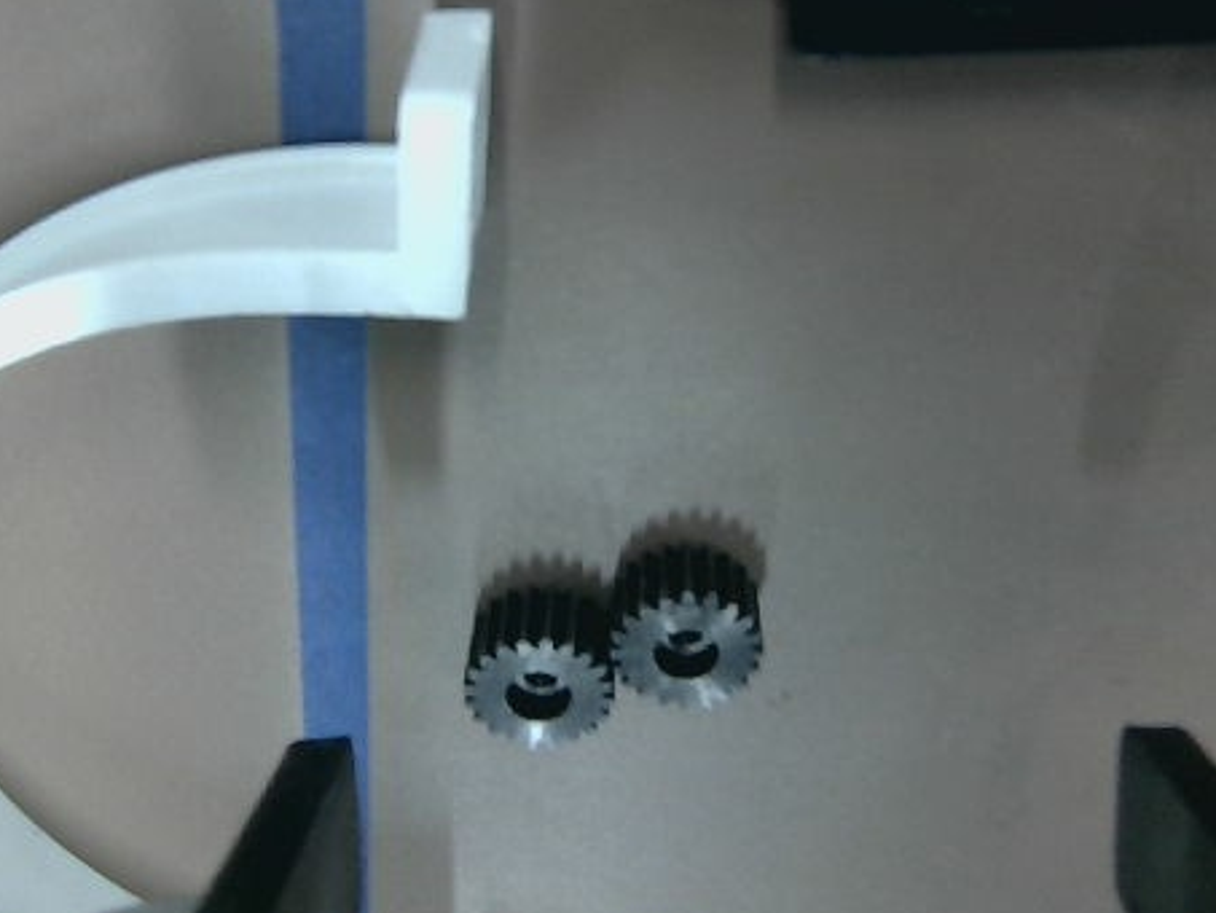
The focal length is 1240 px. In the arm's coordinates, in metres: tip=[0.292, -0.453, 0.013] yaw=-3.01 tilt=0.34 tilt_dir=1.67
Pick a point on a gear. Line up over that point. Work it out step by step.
Gear: pixel (688, 624)
Going straight down, the gripper lands at: (721, 668)
Offset right in the image ≈ -0.005 m
Offset up in the image ≈ 0.008 m
Image right, in the arm's axes = (cos(yaw), sin(yaw)) = (cos(-3.01), sin(-3.01)) = (-0.991, -0.131)
Image up, in the arm's axes = (-sin(yaw), cos(yaw)) = (0.131, -0.991)
Move = offset right × image right + offset up × image up = -0.005 × (-0.991, -0.131) + 0.008 × (0.131, -0.991) = (0.006, -0.007) m
New position = tip + move = (0.292, -0.453) + (0.006, -0.007) = (0.298, -0.460) m
Distance to move = √(0.006² + (-0.007)²) = 0.009 m
Lined up before moving (within 0.02 m)? 0.009 < 0.02, so yes
